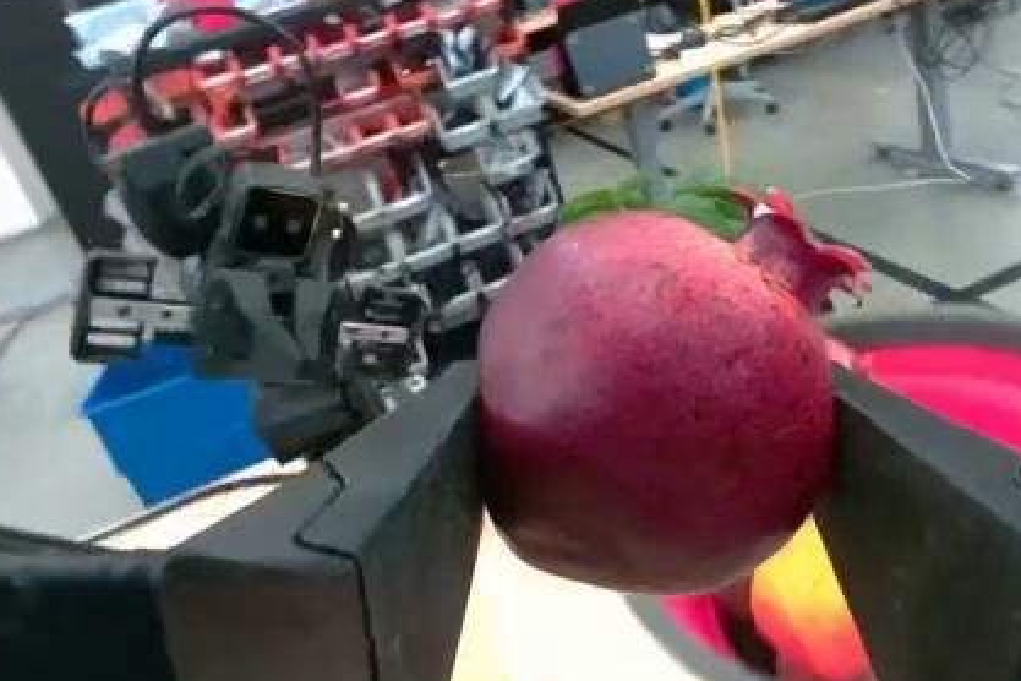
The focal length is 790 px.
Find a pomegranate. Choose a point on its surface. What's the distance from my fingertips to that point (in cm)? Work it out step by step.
Where the fingertips would meet: pixel (639, 391), depth ≈ 10.9 cm
Pomegranate: pixel (652, 353), depth ≈ 8.5 cm
Ahead = object depth - fingertip depth = 8.5 - 10.9 = -2.4 cm
Right of the fingertips ≈ -0.1 cm
Down from the fingertips ≈ -0.8 cm
Straight-line distance = sqrt(ahead^2 + right^2 + down^2) = sqrt((-2.4)^2 + (-0.1)^2 + (-0.8)^2) = 2.5 cm
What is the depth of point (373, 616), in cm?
6.2
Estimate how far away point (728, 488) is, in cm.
8.4
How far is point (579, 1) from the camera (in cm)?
220.1
